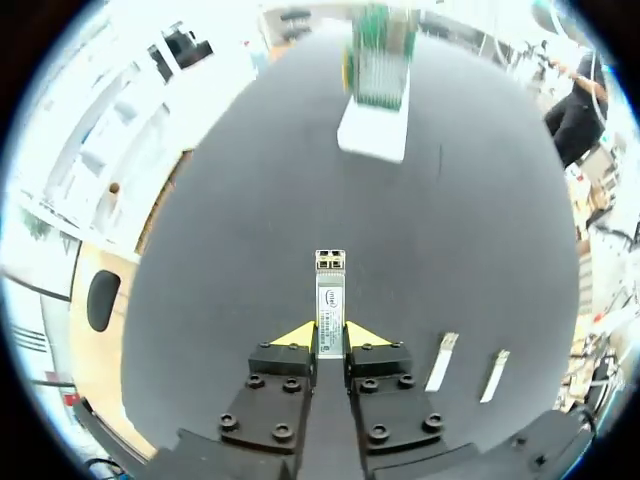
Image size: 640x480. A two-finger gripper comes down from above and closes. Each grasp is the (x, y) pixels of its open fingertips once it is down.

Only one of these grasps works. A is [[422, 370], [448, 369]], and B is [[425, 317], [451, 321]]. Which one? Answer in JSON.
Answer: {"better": "A", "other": "misses"}

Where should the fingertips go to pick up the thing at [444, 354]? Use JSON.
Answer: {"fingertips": [[422, 361], [453, 363]]}

